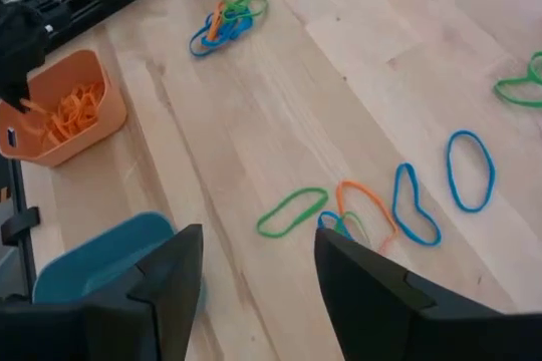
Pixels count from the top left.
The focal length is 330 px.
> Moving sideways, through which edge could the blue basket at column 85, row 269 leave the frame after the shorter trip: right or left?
Left.
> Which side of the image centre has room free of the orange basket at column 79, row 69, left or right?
Right.
